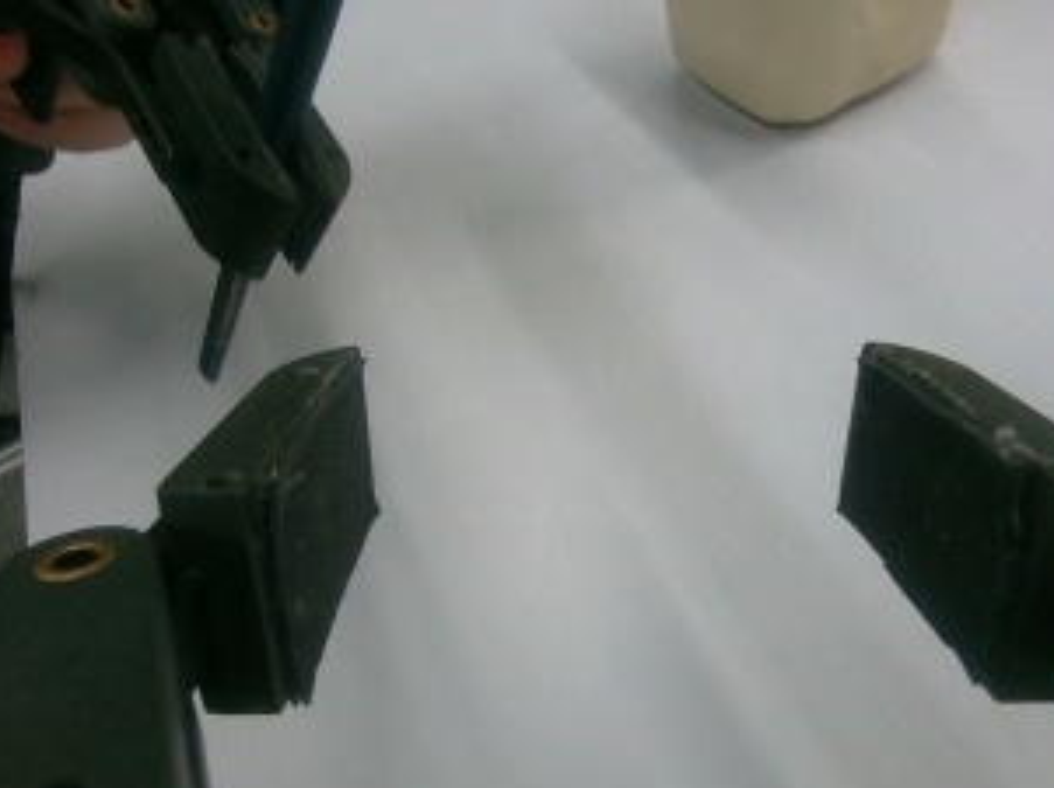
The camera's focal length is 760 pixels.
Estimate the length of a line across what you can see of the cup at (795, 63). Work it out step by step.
Actual span: about 8.6 cm
Edge pixels: (681, 63), (922, 63)
Span in pixels = 922 - 681 = 241 px
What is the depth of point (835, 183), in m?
0.255
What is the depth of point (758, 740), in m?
0.162
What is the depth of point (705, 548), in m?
0.190
